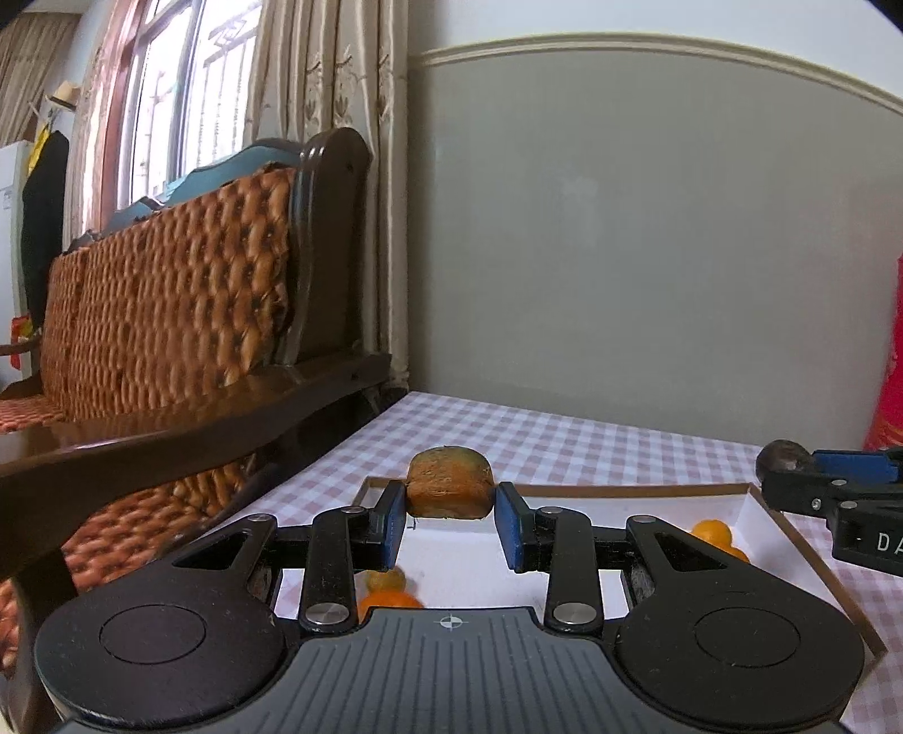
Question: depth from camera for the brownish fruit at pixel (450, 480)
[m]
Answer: 0.140 metres.

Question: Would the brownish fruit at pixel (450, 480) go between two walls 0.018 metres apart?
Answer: No

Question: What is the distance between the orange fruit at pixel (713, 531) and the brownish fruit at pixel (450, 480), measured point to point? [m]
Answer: My estimate is 0.239 metres.

